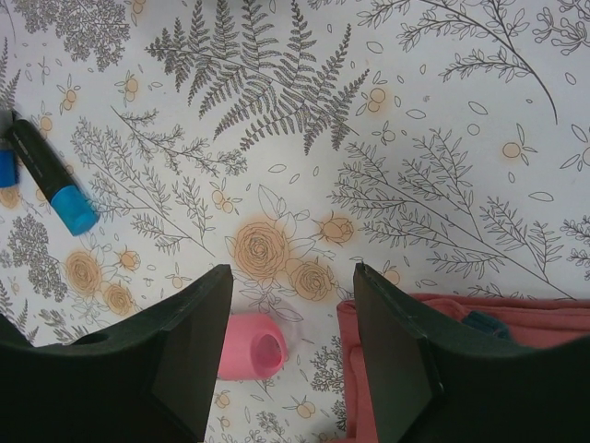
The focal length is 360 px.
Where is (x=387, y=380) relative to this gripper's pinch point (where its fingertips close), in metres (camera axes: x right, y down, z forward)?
(0.026, 0.022, -0.054)

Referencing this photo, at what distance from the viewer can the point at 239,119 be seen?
0.240 metres

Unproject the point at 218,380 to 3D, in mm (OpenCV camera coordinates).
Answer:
(-60, 121, 282)

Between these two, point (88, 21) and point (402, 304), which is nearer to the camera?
point (402, 304)

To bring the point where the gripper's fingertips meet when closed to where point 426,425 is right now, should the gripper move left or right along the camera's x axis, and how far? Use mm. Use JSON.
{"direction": "right", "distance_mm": 27}

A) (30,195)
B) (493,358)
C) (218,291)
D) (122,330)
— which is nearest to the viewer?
(493,358)

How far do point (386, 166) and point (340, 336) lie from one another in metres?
0.110

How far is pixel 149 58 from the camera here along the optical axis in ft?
0.836

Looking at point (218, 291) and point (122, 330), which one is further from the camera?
point (218, 291)

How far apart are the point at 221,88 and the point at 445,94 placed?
140 millimetres

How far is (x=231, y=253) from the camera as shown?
0.850 feet

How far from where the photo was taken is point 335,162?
22.4 cm

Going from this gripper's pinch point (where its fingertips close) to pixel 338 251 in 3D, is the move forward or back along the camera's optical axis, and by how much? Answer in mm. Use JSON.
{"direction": "forward", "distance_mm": 84}

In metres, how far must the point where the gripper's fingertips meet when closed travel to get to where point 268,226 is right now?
0.100

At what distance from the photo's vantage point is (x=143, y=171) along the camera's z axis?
0.272 metres

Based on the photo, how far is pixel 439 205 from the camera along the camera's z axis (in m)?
0.209

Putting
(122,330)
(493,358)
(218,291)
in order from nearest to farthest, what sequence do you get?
(493,358) < (122,330) < (218,291)

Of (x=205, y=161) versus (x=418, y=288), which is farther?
(x=205, y=161)

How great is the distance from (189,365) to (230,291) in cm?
5.6

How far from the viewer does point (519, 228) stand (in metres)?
0.197

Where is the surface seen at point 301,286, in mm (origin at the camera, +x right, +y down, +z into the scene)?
(4, 41, 245)

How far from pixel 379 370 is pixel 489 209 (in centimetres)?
13.7

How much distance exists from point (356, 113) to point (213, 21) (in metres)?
0.114

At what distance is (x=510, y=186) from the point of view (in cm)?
19.5

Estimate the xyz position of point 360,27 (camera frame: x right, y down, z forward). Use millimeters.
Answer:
(38, -114, 207)

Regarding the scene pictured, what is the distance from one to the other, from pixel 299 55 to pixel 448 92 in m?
0.091

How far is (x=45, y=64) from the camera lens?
28.6 cm
